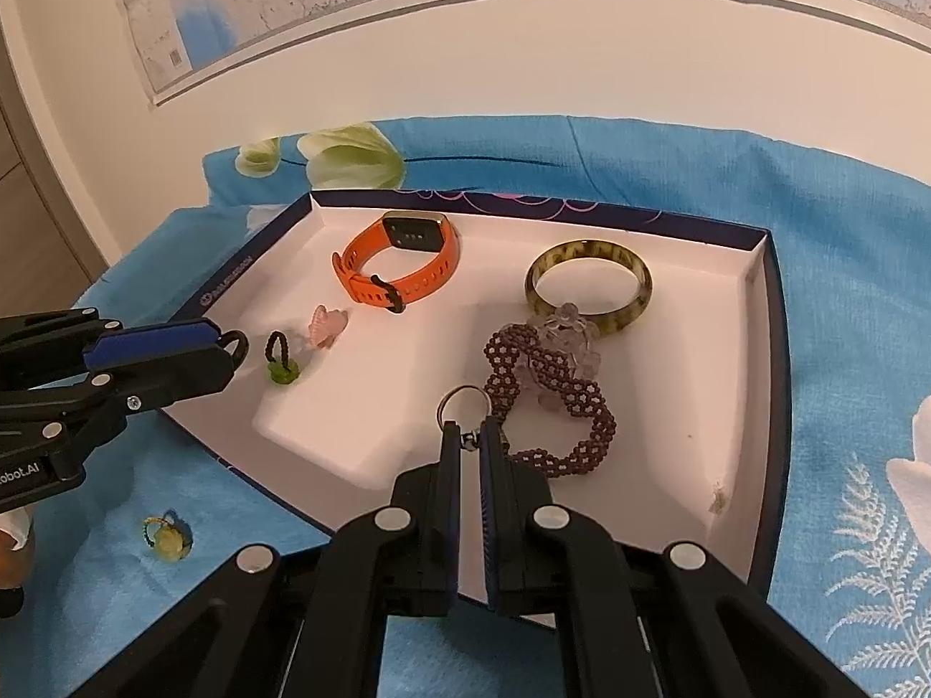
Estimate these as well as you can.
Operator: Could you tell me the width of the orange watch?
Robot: 6.7 cm
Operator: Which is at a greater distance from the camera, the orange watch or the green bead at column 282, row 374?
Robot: the orange watch
